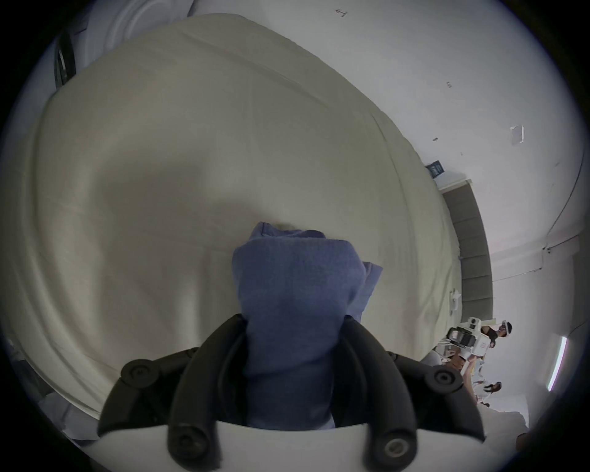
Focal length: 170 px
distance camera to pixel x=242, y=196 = 166 mm
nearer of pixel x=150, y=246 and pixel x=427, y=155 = pixel x=150, y=246
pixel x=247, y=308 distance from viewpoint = 93 mm
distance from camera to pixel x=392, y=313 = 278 mm
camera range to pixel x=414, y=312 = 338 mm
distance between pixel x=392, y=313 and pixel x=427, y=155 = 1285 mm
